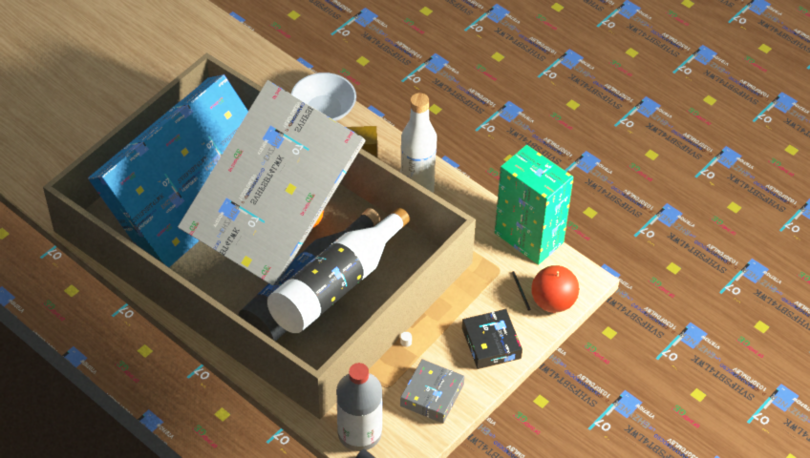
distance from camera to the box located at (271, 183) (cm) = 266
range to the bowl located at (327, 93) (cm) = 307
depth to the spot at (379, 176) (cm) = 283
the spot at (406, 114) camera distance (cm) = 430
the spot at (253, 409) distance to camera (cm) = 375
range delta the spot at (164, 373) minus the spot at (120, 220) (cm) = 104
